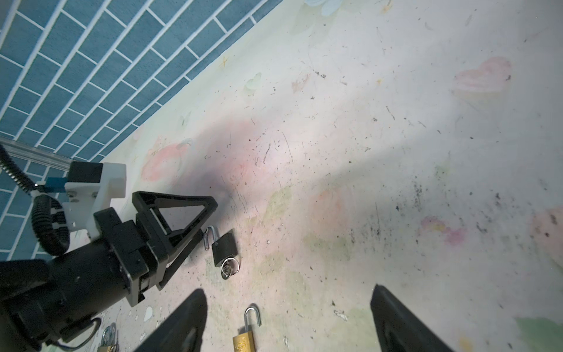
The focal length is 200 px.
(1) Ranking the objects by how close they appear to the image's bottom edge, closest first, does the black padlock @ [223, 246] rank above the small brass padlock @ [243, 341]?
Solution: no
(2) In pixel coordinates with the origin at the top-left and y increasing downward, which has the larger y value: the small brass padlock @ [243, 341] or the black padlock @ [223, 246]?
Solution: the small brass padlock
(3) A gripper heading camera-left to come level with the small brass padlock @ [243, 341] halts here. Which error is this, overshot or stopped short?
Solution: stopped short
